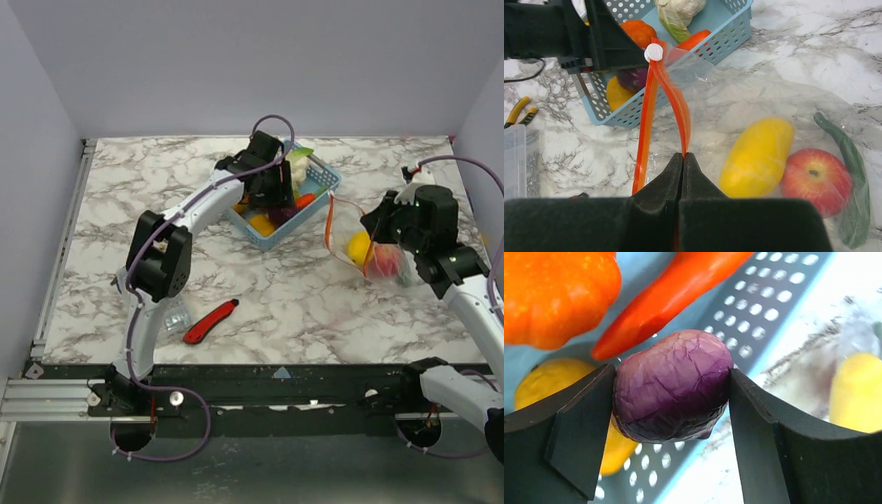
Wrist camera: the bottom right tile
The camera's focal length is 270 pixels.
Test: the purple cabbage at (669, 372) width greater than 5 inches?
no

Which object has the greater depth, the purple cabbage at (669, 372) or the blue basket at (784, 289)?
the blue basket

